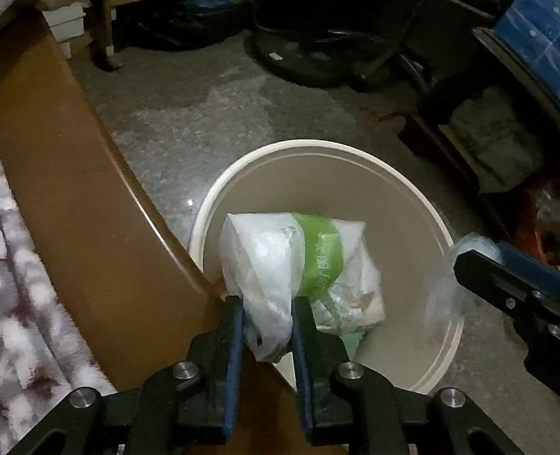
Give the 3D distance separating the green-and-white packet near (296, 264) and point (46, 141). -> 0.165 m
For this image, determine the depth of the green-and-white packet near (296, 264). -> 0.121 m
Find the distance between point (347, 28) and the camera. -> 1.064 m
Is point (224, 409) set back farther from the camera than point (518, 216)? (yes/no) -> no
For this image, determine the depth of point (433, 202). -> 0.884 m
